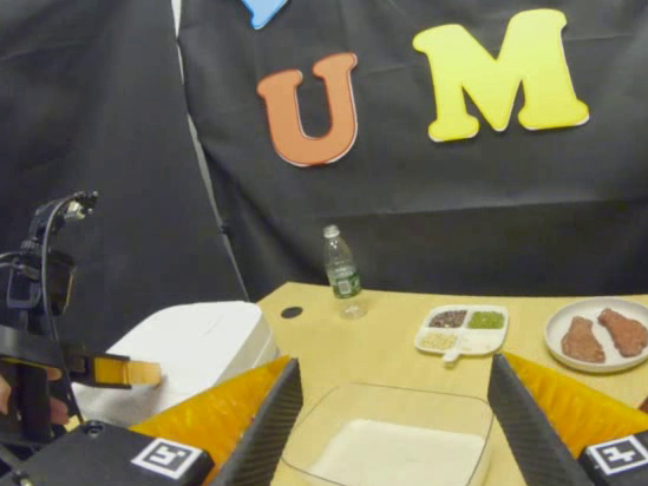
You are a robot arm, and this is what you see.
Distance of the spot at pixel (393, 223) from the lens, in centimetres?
90.0 cm or so.
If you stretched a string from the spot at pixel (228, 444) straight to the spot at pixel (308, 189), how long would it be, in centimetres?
~94.3 cm
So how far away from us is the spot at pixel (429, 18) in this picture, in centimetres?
About 69.5 cm from the camera.
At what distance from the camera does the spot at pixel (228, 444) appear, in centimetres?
Close to 9.2 cm.
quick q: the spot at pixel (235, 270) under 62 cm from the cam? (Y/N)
N
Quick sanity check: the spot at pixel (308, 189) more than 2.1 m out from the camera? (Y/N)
N
